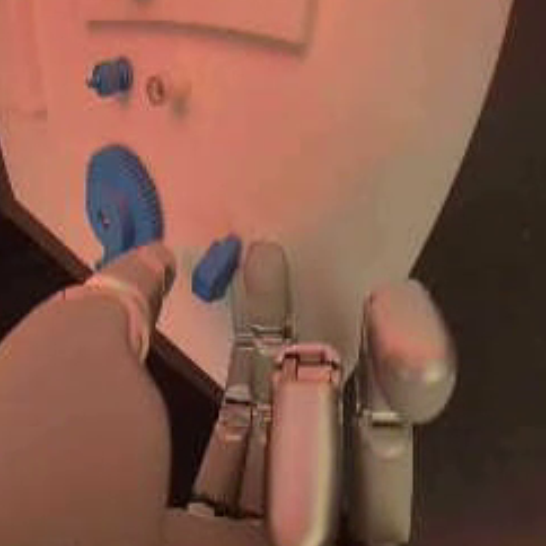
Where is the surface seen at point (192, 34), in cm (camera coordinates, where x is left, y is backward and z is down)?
(2.5, -10.3, -7.3)

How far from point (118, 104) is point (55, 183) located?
121 mm

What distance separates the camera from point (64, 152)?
179 mm

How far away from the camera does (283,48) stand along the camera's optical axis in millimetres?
93

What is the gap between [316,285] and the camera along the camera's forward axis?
0.13 meters

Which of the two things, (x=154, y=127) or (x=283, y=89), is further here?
(x=154, y=127)

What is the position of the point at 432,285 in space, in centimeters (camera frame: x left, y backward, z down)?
(-5.5, -10.2, 0.2)

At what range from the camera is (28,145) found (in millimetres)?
203

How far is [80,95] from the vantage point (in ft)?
0.48

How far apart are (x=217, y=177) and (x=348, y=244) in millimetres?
58

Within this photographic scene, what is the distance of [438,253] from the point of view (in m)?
0.10

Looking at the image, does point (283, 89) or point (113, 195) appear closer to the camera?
point (283, 89)

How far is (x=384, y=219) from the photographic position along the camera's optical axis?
0.339ft

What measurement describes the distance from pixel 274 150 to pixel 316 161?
0.02 metres

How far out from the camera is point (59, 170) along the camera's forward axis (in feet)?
0.63

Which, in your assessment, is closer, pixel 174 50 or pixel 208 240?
pixel 174 50

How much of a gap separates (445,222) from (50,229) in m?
0.32

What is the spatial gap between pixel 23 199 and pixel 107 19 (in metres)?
0.26

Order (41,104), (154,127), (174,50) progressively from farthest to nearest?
(41,104) → (154,127) → (174,50)

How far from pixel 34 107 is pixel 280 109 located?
0.571 feet

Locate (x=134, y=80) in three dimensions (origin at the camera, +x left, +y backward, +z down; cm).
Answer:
(5.9, -12.5, -7.4)

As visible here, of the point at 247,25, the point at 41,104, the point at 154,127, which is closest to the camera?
the point at 247,25

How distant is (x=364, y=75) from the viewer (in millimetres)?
86
